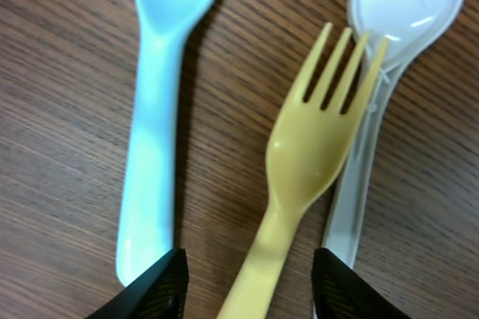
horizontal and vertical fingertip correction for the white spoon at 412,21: 4.7 cm to the right and 7.2 cm up
